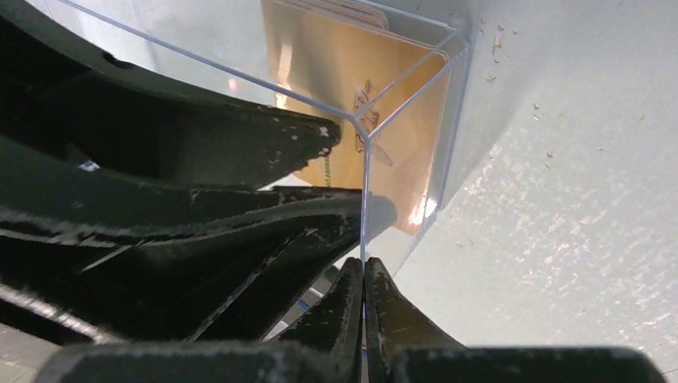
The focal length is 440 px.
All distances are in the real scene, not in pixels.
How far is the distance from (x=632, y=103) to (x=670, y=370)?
0.121 meters

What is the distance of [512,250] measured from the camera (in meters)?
0.183

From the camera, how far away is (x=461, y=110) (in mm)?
159

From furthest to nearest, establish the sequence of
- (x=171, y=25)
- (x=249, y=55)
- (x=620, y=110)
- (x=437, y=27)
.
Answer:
(x=171, y=25) > (x=249, y=55) > (x=437, y=27) > (x=620, y=110)

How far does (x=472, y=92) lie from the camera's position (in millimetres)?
152

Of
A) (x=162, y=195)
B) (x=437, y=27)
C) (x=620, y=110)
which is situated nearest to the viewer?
(x=162, y=195)

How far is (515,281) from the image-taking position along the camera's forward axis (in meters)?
0.193

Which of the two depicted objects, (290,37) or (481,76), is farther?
(290,37)

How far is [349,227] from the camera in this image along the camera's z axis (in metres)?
0.139

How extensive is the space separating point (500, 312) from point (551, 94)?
0.399 feet

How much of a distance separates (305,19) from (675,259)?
158mm

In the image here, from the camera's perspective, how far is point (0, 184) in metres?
0.076

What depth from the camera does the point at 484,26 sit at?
13.6 centimetres

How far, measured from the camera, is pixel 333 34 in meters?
0.166

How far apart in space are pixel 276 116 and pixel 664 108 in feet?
0.395

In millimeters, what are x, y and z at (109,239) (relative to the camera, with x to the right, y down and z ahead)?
(-44, 9, 86)

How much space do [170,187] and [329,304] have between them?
47mm

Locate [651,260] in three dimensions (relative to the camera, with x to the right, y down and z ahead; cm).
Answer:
(10.9, 2.4, 14.5)

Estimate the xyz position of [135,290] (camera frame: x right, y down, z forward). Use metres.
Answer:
(-0.052, 0.026, 0.115)

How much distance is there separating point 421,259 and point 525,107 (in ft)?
0.353

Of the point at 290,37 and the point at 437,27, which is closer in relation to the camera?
the point at 437,27

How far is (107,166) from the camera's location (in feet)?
0.484

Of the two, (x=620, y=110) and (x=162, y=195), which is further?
(x=620, y=110)
